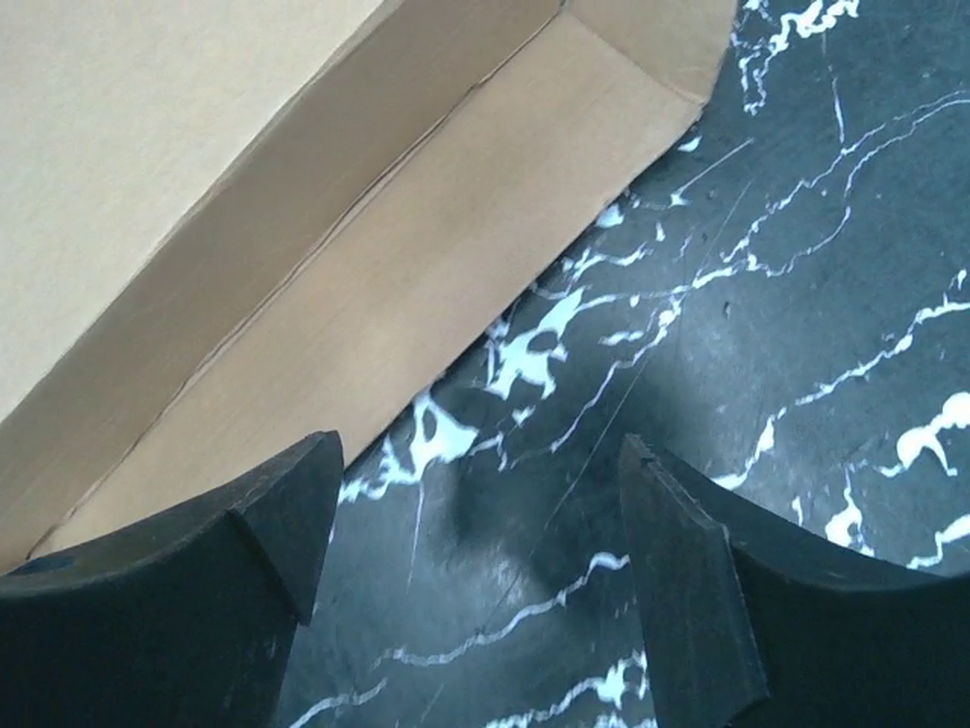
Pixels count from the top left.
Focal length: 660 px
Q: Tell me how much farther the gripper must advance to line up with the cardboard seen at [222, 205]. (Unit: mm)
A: 46 millimetres ahead.
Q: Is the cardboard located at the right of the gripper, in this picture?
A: no
